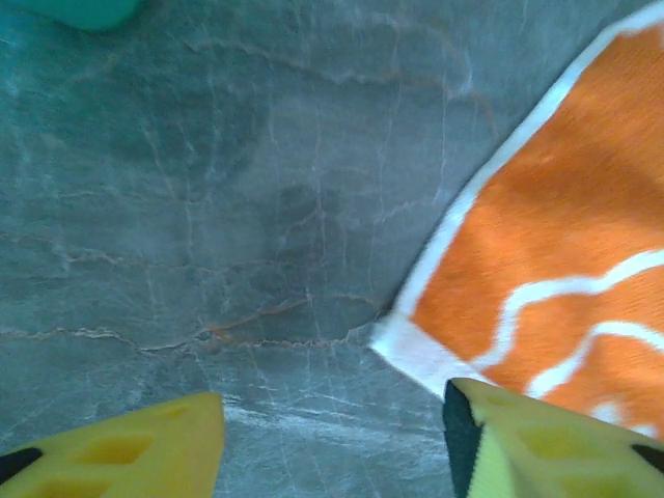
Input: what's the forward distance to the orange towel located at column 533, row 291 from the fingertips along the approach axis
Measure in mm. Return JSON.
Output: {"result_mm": 59}
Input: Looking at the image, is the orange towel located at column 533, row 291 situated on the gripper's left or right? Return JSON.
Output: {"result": "right"}
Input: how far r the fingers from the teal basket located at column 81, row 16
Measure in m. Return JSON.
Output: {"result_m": 0.124}
